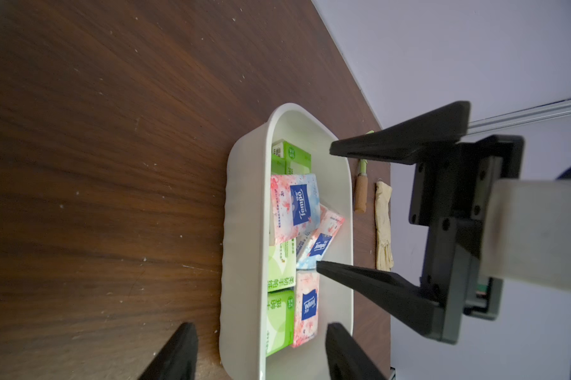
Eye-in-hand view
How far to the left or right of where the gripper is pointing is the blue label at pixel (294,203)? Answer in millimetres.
Just about 25 millimetres to the right.
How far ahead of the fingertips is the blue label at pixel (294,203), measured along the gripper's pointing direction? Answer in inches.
Close to 4.2 inches.
